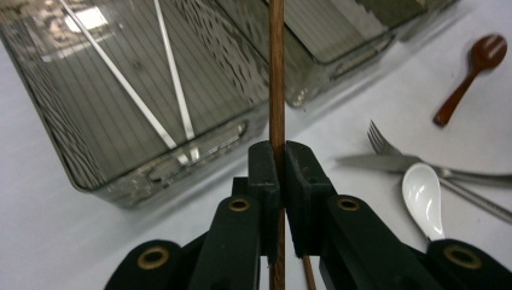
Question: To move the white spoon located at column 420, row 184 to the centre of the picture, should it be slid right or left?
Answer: Left

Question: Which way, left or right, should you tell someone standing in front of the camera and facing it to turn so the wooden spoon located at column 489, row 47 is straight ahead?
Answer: Left

